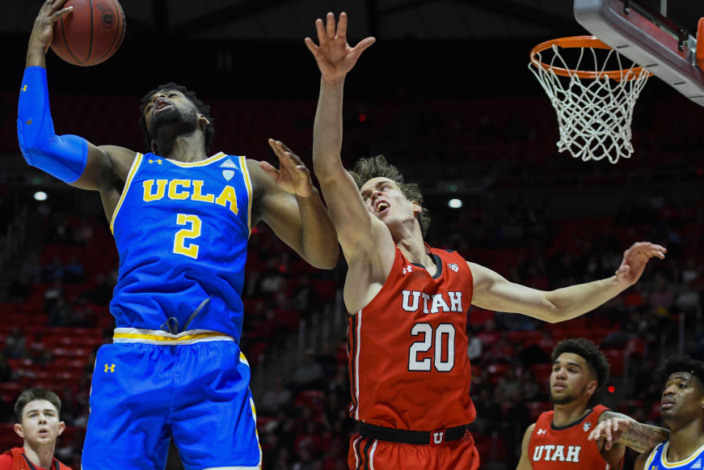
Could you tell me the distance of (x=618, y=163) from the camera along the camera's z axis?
19294 millimetres

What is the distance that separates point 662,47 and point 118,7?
2.71m

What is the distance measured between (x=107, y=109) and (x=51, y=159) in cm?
1900

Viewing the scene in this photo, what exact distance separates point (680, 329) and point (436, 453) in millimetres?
10037

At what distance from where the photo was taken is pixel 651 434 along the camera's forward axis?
18.8 feet

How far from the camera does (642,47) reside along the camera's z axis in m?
4.72

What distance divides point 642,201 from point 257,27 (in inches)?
370

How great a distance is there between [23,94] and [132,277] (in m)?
0.86

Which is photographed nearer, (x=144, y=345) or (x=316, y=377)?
(x=144, y=345)

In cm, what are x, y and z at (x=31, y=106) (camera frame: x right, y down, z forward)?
(-123, -49, 364)

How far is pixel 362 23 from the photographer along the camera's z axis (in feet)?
67.2

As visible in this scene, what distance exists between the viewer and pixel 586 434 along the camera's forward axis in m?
5.80

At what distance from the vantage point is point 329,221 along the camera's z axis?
3.83 m

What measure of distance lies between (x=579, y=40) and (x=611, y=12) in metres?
1.38

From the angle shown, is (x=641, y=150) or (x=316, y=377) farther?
(x=641, y=150)

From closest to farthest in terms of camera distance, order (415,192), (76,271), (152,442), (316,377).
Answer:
1. (152,442)
2. (415,192)
3. (316,377)
4. (76,271)

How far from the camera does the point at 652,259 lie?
1559 cm

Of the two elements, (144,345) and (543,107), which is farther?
(543,107)

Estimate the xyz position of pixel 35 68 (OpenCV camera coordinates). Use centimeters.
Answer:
(-124, -65, 371)

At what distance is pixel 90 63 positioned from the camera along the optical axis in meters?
4.15

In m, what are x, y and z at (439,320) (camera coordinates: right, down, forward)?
(0.37, 0.36, 3.99)

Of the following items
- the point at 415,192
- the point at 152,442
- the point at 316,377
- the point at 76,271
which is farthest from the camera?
the point at 76,271

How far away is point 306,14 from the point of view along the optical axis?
20750mm
